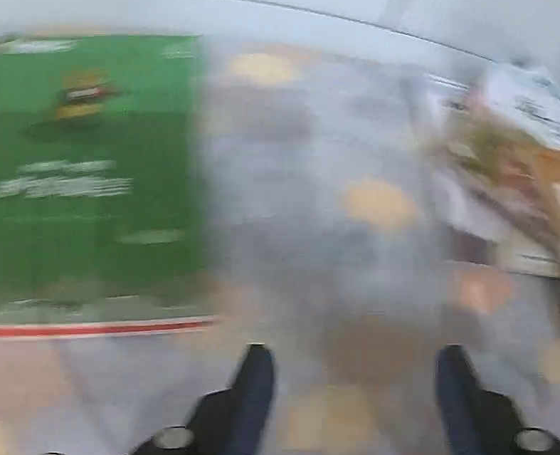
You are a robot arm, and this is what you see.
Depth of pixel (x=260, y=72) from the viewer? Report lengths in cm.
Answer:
Measured from the camera, pixel (x=260, y=72) is 32.8 cm away.
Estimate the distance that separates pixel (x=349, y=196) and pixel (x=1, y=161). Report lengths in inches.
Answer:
distance from pixel (x=349, y=196) to pixel (x=1, y=161) is roughly 8.7 in
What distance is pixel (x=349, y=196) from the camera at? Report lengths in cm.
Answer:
In camera coordinates, pixel (x=349, y=196) has a depth of 28.6 cm.
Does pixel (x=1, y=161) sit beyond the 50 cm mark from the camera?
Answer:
no
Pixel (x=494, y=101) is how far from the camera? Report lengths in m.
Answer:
Relative to the camera, pixel (x=494, y=101) sits at a depth of 0.372 m.
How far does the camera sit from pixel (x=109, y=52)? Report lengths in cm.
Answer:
The distance from the camera to pixel (x=109, y=52) is 28.6 cm.
